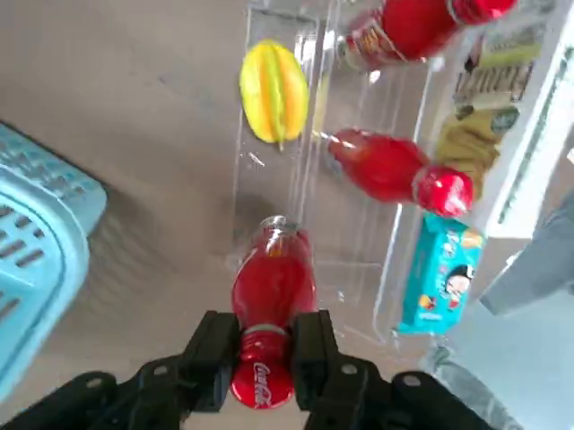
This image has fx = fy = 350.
<question>Depth estimate for the spot at pixel (x=47, y=388), please. (Unit: centimeters) Round it. Write numbers in words.</question>
<answer>Forty-eight centimetres</answer>
<question>From the spot at pixel (x=540, y=340), how far is the spot at pixel (x=282, y=334), in centimeters? Round it. Write numbers in words.</question>
<answer>One hundred thirty centimetres</answer>
<question>How far back from the lens is the spot at pixel (x=212, y=274), in centimeters? Round it. Write numbers in words.</question>
<answer>Forty-seven centimetres</answer>
<question>Please tell me whether the spot at pixel (x=294, y=120) or the spot at pixel (x=219, y=333) is farther from the camera.</question>
<answer>The spot at pixel (x=294, y=120)</answer>
<question>How far back from the lens is the spot at pixel (x=404, y=33), in centimeters? Round it. Write numbers in words.</question>
<answer>Twenty-two centimetres</answer>
<question>The spot at pixel (x=540, y=340) is how far from the camera, in centimeters? Round it. Write numbers in words.</question>
<answer>One hundred ten centimetres</answer>
